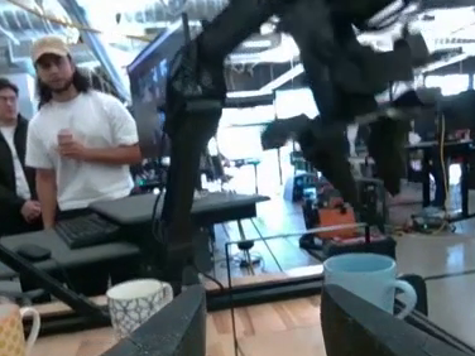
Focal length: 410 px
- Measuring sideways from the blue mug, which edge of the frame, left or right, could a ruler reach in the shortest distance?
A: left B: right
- B: right
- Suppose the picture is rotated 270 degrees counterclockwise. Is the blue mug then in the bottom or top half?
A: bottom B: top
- A: bottom
